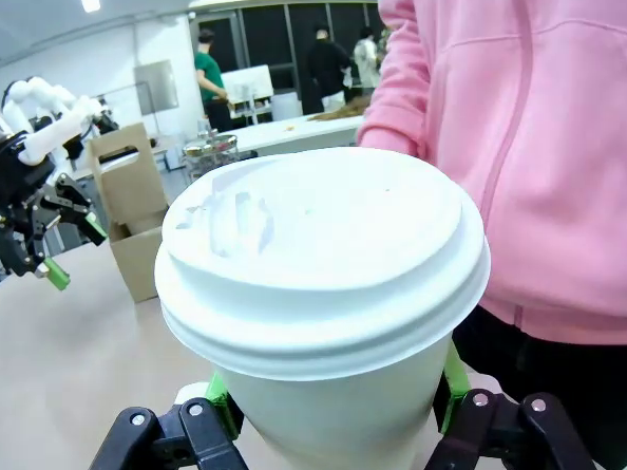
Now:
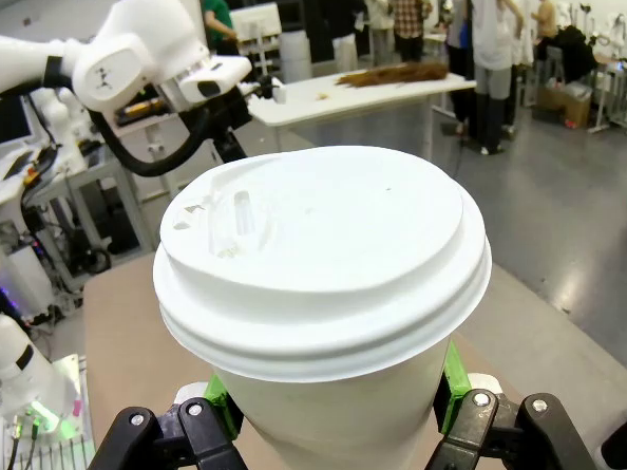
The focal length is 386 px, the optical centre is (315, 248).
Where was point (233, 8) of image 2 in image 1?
[226, 71]
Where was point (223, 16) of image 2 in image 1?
[213, 76]
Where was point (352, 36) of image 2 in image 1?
[340, 93]
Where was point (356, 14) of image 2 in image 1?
[343, 70]
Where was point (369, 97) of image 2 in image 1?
[338, 125]
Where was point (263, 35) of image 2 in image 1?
[255, 97]
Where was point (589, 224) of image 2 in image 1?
hidden
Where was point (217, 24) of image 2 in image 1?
[208, 83]
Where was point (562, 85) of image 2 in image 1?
hidden
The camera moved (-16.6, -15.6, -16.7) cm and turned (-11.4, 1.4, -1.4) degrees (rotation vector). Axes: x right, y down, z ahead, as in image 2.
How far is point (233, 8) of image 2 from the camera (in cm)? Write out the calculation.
Same point in image 1: (226, 71)
Lens distortion: too large to triangulate
Depth by eye ≈ 506.8 cm
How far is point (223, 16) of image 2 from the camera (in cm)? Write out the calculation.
Same point in image 1: (213, 76)
Lens distortion: too large to triangulate
Depth by eye ≈ 357.5 cm
